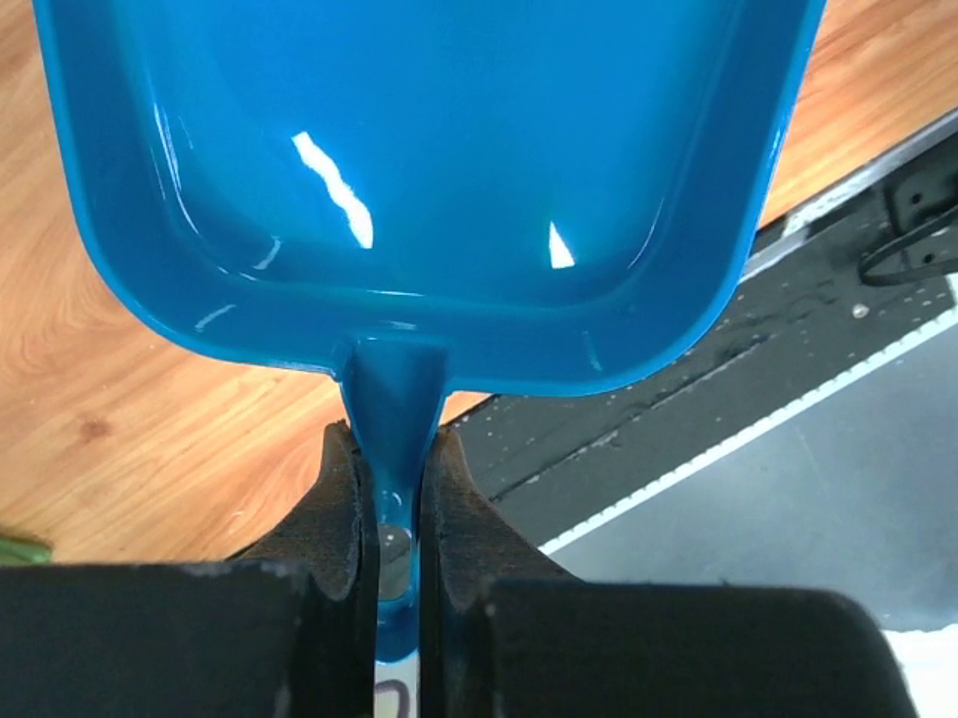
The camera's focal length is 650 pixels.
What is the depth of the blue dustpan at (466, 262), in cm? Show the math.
Real size ≈ 11.2 cm
Edge pixels: (95, 262), (743, 262)
Size in pixels = 743 − 95 = 648 px
Distance = focal length × real size / size in pixels = 650 × 11.2 / 648 = 11.2 cm
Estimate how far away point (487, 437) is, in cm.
37.9
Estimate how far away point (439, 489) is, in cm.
10.3
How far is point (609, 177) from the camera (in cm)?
11.8
